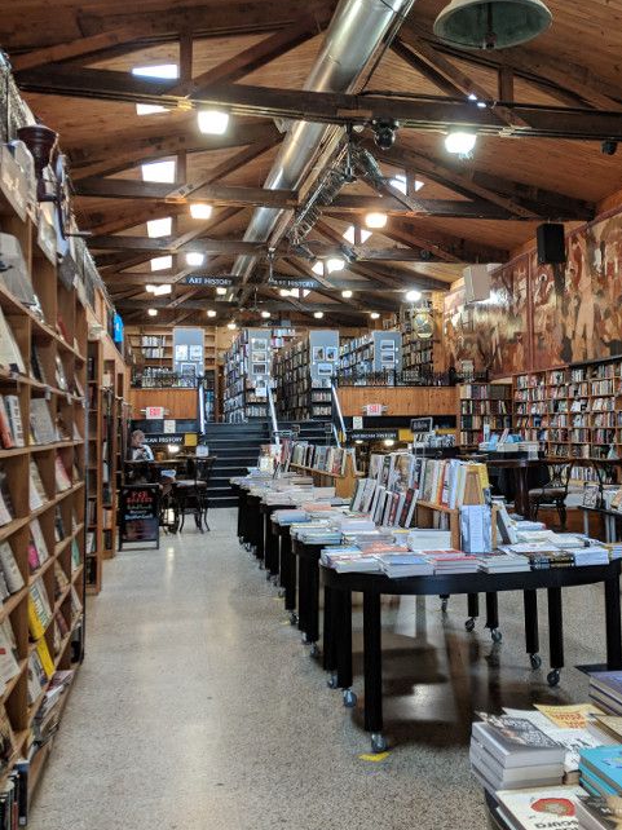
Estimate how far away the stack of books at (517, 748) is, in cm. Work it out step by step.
Edges: (469, 752), (566, 752)
Physical size ≈ 18.8 cm
Apparent size = 566 - 469 = 97 px
Focal length ≈ 790 px
Distance = focal length × physical size / apparent size = 790 × 18.8 / 97 = 153.1 cm
